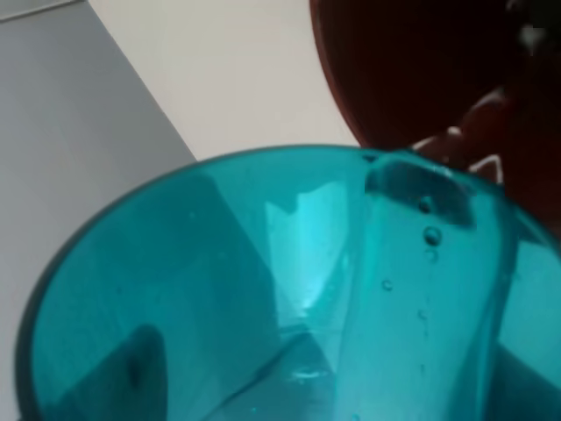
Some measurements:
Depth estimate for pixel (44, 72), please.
19.6 in
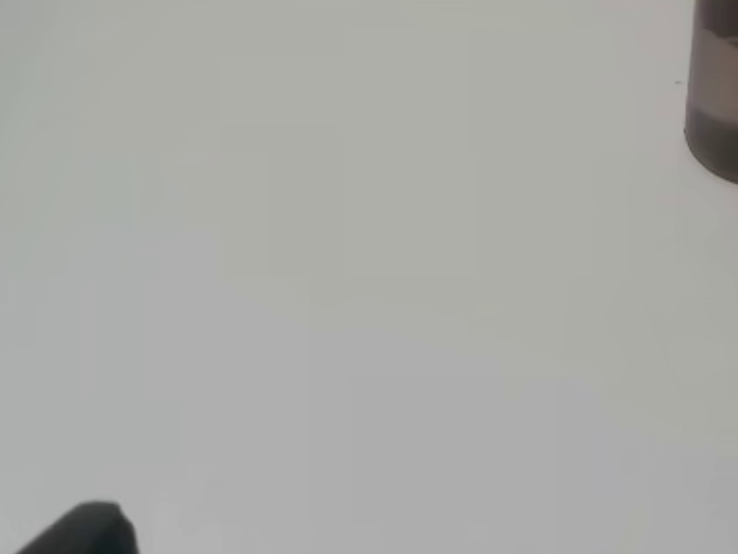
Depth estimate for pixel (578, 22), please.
19.5 in
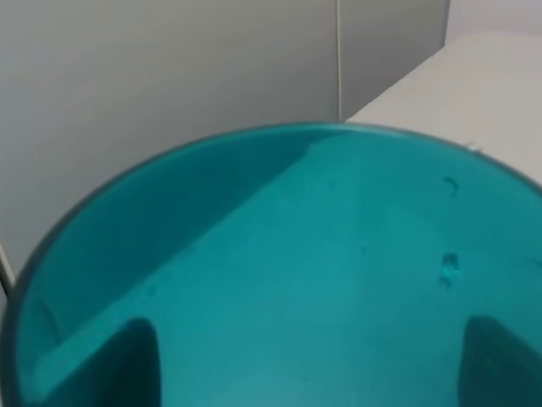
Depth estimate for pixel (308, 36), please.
23.4 in
